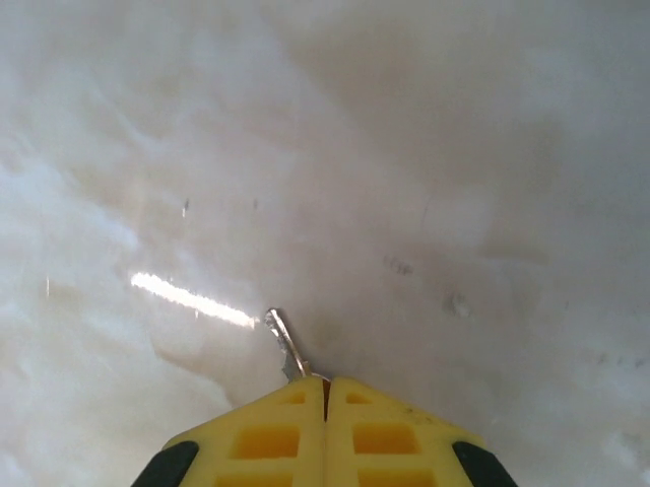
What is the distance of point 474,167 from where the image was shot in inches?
3.31

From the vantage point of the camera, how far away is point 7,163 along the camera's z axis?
0.09 metres

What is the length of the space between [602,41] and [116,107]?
0.10 metres

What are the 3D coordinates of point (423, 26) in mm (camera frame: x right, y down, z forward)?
(20, -45, 80)

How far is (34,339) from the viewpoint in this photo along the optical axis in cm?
10.1

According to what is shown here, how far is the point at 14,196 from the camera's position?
3.74 inches

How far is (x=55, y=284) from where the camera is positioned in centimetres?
9.8

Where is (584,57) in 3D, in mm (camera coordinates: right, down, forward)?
(51, -38, 78)

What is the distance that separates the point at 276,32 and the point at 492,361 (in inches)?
3.39

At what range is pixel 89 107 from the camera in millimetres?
90

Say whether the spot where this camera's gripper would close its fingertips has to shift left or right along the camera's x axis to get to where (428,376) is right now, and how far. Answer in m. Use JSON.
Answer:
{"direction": "right", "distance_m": 0.023}

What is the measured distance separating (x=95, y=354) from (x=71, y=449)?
29 millimetres

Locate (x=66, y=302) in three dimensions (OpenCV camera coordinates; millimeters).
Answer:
(-64, 14, 98)

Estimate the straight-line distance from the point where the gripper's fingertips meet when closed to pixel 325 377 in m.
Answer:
0.005

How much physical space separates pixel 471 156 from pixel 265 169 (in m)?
0.04

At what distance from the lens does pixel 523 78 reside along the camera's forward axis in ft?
0.26

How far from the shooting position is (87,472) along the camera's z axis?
4.18 inches

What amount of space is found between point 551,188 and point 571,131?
0.01 metres

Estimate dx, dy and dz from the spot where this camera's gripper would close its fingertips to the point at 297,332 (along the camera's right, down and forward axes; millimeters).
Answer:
(-7, -16, 0)

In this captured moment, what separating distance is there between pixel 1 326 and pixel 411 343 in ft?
0.34

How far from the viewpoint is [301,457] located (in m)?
0.06
